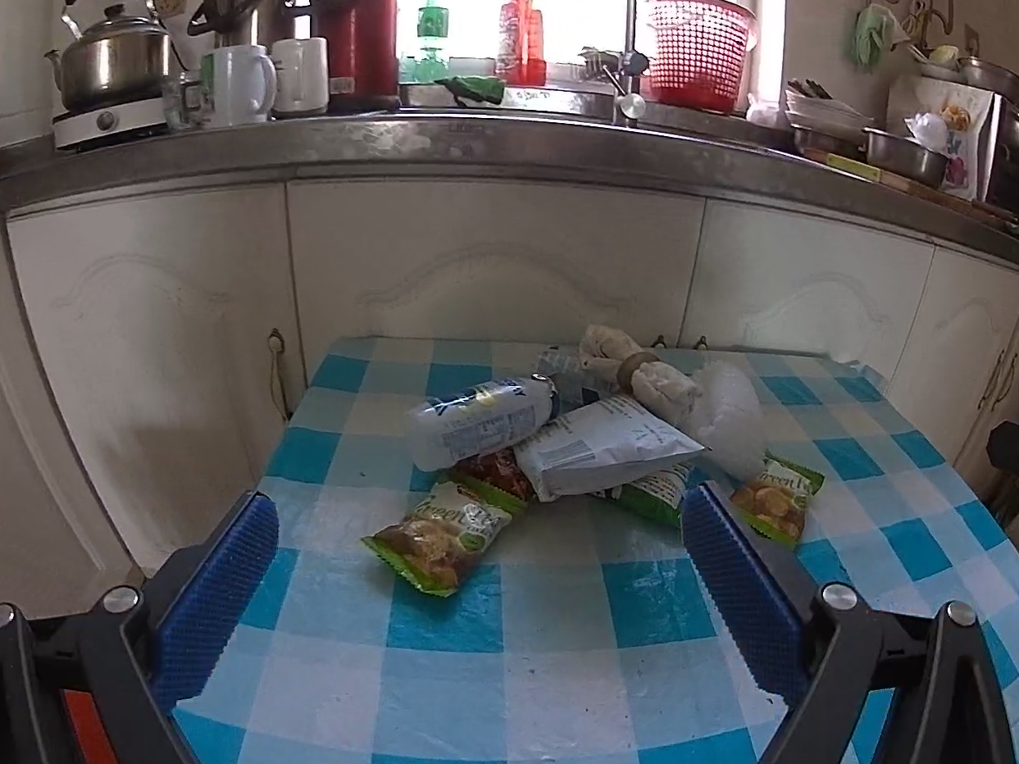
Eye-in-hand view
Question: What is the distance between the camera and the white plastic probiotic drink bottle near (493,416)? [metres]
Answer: 0.289 m

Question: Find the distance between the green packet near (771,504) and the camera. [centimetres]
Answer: 27.7 cm

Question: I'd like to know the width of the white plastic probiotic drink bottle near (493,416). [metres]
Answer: 0.039 m

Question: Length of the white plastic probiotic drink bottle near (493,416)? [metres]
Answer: 0.097 m

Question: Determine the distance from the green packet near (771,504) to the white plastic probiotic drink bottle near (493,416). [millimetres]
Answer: 193 mm

